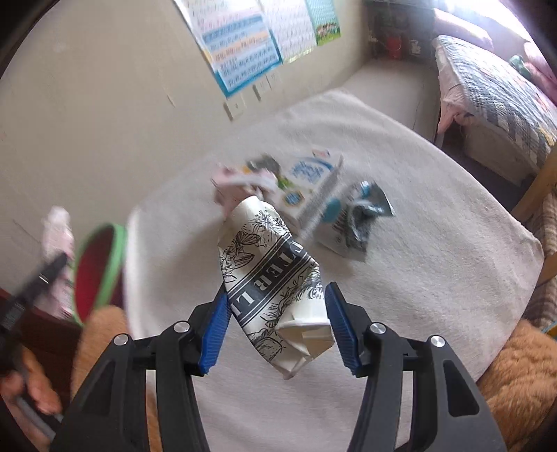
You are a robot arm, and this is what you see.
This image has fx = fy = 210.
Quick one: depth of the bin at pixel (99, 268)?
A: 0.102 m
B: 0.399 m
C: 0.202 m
B
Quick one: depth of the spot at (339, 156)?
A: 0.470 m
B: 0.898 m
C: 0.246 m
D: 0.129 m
C
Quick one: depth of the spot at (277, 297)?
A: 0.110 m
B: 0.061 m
A
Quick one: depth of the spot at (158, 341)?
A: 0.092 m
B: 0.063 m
B
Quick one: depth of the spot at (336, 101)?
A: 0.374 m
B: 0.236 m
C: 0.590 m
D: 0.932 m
A
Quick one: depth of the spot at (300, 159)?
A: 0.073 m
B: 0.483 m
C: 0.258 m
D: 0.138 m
C
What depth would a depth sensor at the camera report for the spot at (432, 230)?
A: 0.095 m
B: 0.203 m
B
